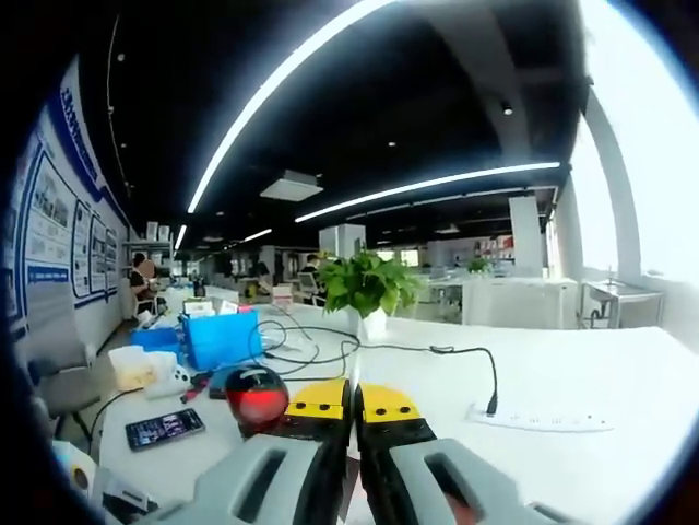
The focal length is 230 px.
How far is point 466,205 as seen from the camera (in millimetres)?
4534

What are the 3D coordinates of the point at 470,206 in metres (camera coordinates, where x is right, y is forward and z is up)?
(2.354, 4.557, 1.400)

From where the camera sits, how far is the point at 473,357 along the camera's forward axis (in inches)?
22.03

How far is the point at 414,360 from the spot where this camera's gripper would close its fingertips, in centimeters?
51.9

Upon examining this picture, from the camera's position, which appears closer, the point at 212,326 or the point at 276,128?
the point at 212,326

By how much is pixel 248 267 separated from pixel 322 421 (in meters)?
5.358

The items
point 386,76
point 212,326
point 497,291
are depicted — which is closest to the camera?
point 212,326

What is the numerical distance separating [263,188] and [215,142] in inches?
62.93

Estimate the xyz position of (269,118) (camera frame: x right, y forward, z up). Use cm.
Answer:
(-109.7, 213.3, 177.8)

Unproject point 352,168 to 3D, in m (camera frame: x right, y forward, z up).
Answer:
(-0.170, 3.540, 1.654)

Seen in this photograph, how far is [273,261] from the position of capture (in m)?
4.686

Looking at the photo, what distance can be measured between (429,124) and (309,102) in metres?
1.441

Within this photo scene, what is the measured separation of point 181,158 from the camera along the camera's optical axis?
7.882 ft

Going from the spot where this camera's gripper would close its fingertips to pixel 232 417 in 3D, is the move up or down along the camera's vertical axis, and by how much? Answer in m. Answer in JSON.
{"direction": "down", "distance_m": 0.213}

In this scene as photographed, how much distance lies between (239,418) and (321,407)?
250mm

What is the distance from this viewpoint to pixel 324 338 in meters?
0.824

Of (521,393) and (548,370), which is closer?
(521,393)

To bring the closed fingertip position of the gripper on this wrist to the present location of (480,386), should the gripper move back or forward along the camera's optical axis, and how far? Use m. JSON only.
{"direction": "forward", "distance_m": 0.275}

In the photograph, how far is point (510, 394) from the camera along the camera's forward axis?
13.48 inches

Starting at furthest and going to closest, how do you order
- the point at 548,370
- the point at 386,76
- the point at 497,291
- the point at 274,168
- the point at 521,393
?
1. the point at 274,168
2. the point at 386,76
3. the point at 497,291
4. the point at 548,370
5. the point at 521,393

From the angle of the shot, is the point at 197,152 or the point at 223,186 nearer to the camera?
the point at 197,152

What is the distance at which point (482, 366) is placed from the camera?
1.611 ft

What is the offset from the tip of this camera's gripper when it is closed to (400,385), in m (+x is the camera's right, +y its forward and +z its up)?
(0.071, 0.332, -0.197)

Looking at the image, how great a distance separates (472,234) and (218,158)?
16.116 feet

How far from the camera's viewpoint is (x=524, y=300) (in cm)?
80.1

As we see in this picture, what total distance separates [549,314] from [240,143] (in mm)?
3581

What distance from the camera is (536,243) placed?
3964mm
